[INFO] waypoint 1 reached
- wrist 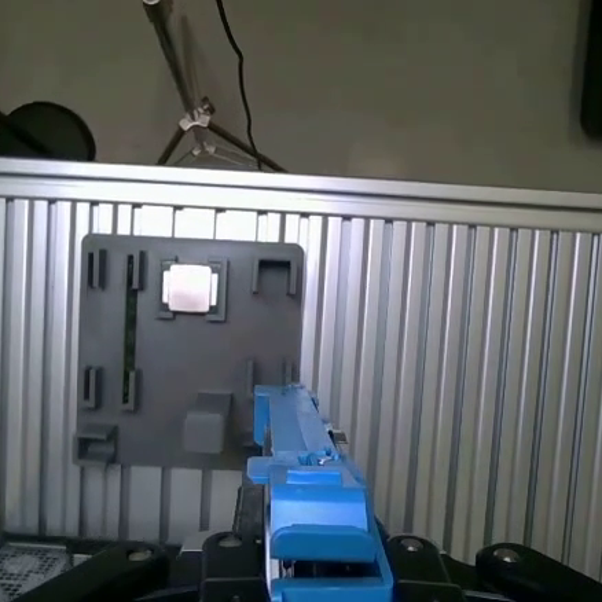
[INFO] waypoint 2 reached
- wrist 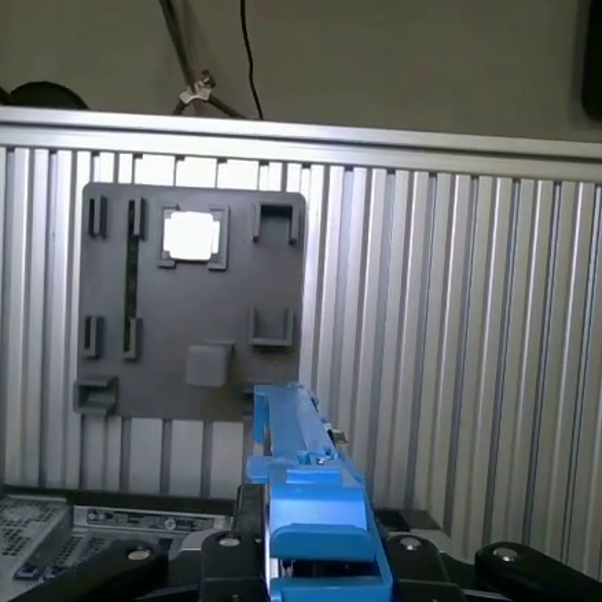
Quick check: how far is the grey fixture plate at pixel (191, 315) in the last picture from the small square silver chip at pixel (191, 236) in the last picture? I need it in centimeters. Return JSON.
{"value_cm": 7.1}
